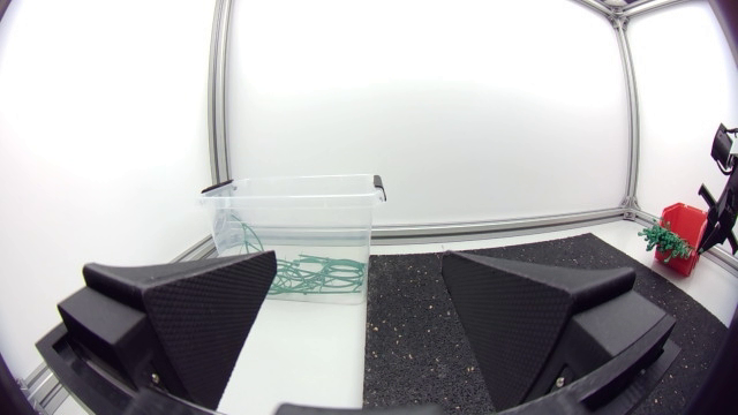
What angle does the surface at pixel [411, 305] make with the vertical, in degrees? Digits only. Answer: 89
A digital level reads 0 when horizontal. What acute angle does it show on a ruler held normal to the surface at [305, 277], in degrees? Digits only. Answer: 5
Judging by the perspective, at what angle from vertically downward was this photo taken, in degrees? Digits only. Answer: 75
